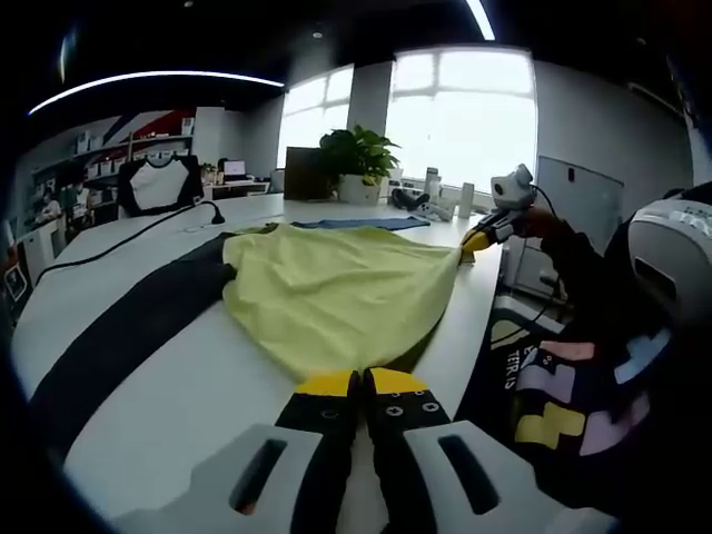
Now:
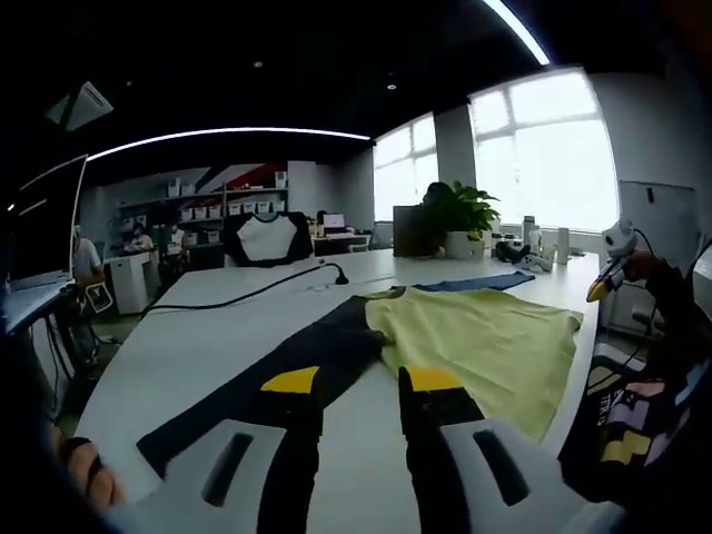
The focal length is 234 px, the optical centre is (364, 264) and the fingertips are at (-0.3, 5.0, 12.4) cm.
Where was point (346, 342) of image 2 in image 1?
[196, 277]
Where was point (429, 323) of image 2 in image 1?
[292, 257]
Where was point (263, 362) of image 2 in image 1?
[116, 305]
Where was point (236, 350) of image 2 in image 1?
[101, 298]
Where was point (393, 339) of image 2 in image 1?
[237, 271]
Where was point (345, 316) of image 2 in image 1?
[206, 252]
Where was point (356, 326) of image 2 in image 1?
[212, 261]
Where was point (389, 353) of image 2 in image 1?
[230, 286]
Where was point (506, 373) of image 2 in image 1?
[369, 311]
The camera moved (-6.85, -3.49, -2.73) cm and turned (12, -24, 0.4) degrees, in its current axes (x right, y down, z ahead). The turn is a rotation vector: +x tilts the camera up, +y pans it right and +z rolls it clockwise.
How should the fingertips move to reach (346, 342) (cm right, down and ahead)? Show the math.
Same point in image 1: (196, 277)
Lens distortion: too large to triangulate
Estimated depth ≈ 29.6 cm
Right of the camera ≈ -2.3 cm
Down from the camera ≈ 10.3 cm
Offset = (right, down, depth) - fingertips = (-2.3, 10.3, 29.6) - (-0.3, 5.0, 12.4) = (-2.0, 5.3, 17.2) cm
Between the fingers? no
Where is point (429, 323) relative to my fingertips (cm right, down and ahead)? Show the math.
Same point in image 1: (292, 257)
Lens distortion: too large to triangulate
Estimated depth ≈ 35.9 cm
Right of the camera ≈ 10.6 cm
Down from the camera ≈ 9.5 cm
Offset = (right, down, depth) - fingertips = (10.6, 9.5, 35.9) - (-0.3, 5.0, 12.4) = (10.9, 4.5, 23.5) cm
Between the fingers? no
